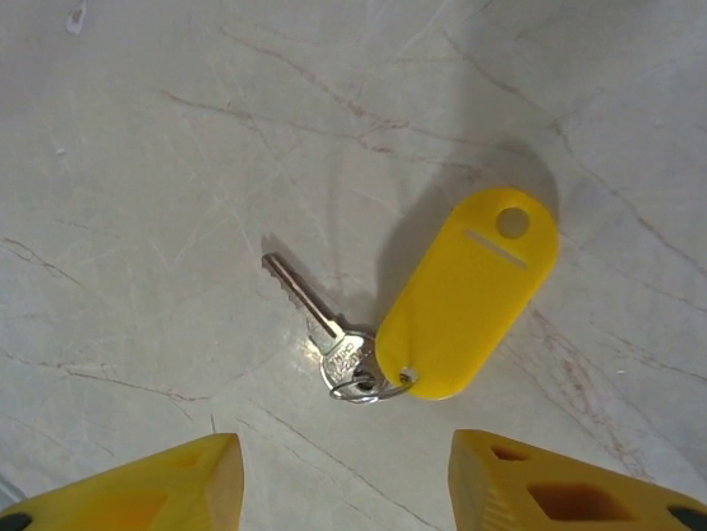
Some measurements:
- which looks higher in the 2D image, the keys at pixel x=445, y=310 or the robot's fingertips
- The keys at pixel x=445, y=310.
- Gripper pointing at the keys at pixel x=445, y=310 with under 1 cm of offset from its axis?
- Nope.
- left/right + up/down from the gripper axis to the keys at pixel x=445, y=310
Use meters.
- Right: 0.021 m, up: 0.021 m.
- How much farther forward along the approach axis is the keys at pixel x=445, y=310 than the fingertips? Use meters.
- Around 0.020 m.
